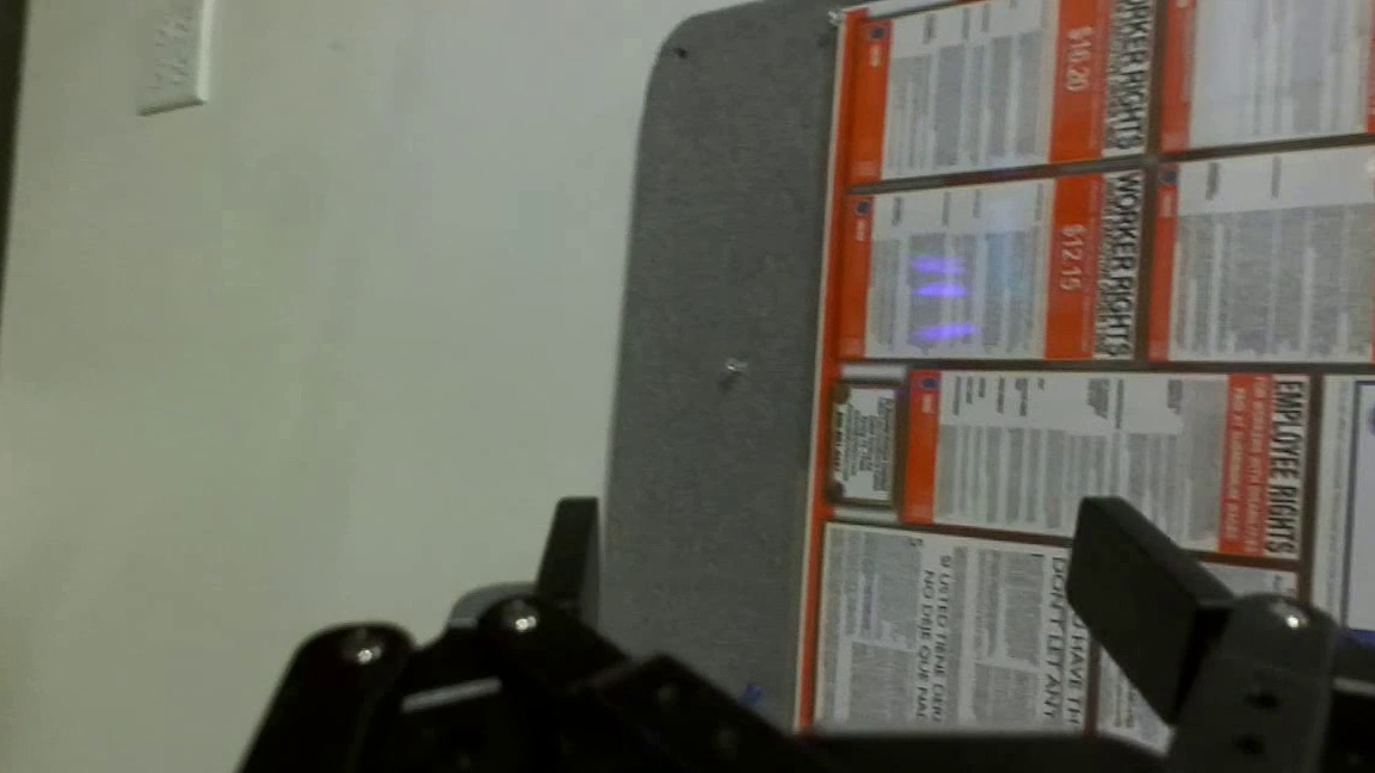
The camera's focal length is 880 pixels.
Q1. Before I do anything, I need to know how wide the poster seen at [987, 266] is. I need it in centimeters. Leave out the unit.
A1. 9

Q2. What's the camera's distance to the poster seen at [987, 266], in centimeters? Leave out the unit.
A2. 46

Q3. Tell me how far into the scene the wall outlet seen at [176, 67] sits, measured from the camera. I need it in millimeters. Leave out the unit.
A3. 891

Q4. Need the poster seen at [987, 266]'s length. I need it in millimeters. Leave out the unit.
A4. 150

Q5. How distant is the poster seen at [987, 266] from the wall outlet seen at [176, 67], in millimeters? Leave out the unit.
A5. 843

